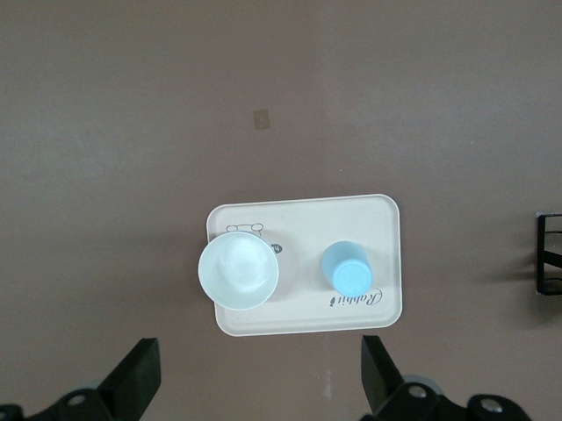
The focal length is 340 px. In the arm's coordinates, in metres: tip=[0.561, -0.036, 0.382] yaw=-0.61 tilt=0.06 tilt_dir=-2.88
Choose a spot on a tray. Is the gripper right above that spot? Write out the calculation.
Tray: pixel (299, 228)
Going straight down, the gripper lands at: (286, 221)
Offset right in the image: about 0.021 m
Offset up in the image: about -0.011 m
Image right, in the arm's axes = (cos(yaw), sin(yaw)) = (cos(-0.61), sin(-0.61)) = (0.820, -0.573)
Image up, in the arm's axes = (-sin(yaw), cos(yaw)) = (0.573, 0.820)
Move = offset right * image right + offset up * image up = 0.021 * (0.820, -0.573) + (-0.011) * (0.573, 0.820) = (0.011, -0.021) m
New position = tip + move = (0.561, -0.036) + (0.011, -0.021) = (0.572, -0.057) m
Length of the move = sqrt(0.011^2 + (-0.021)^2) = 0.024 m
Lined up (within 0.02 m)? 0.024 >= 0.02, so no
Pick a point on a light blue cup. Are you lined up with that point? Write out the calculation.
Light blue cup: pixel (344, 263)
Going straight down, the gripper lands at: (286, 221)
Offset right in the image: about 0.081 m
Offset up in the image: about -0.046 m
Image right, in the arm's axes = (cos(yaw), sin(yaw)) = (cos(-0.61), sin(-0.61)) = (0.820, -0.573)
Image up, in the arm's axes = (-sin(yaw), cos(yaw)) = (0.573, 0.820)
Move = offset right * image right + offset up * image up = 0.081 * (0.820, -0.573) + (-0.046) * (0.573, 0.820) = (0.040, -0.084) m
New position = tip + move = (0.561, -0.036) + (0.040, -0.084) = (0.601, -0.120) m
Length of the move = sqrt(0.040^2 + (-0.084)^2) = 0.093 m
Lined up (within 0.02 m)? 0.093 >= 0.02, so no
